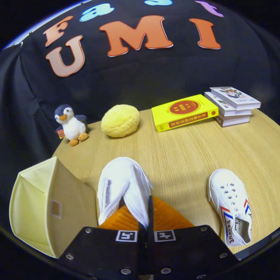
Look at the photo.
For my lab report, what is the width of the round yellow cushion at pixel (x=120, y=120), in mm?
Somewhere near 156 millimeters.
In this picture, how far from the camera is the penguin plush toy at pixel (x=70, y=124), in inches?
Roughly 21.1 inches.
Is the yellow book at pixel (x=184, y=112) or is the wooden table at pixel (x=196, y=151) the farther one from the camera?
The yellow book, it's more distant.
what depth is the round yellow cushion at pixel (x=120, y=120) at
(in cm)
The depth is 46.4 centimeters.
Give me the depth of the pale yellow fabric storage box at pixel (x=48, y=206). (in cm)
Around 13.4 centimeters.
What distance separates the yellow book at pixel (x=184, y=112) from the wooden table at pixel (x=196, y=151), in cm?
The distance is about 19.7 centimeters.
